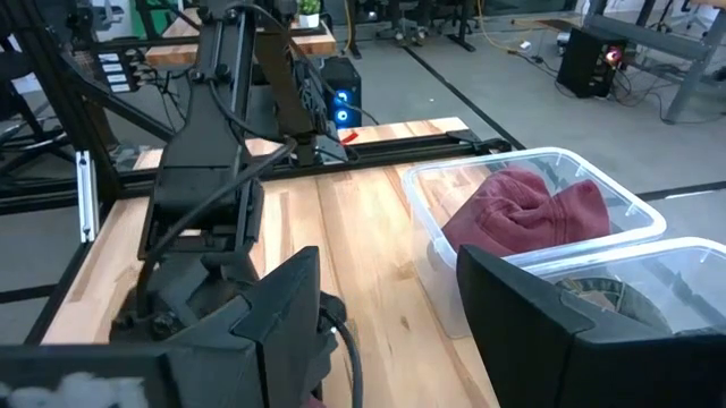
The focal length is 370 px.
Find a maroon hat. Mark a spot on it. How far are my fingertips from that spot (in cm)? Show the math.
Where the fingertips would meet: at (397, 264), depth ≈ 10.9 cm
Maroon hat: at (511, 220), depth ≈ 39.8 cm
Forward = object depth - fingertip depth = 39.8 - 10.9 = 28.9 cm
Right of the fingertips ≈ 15.1 cm
Down from the fingertips ≈ 0.2 cm
Distance = √(forward² + right² + down²) = √(28.9² + 15.1² + 0.2²) = 32.6 cm
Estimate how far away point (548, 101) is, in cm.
312.5
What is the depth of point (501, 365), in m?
0.081
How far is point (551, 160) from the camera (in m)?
0.517
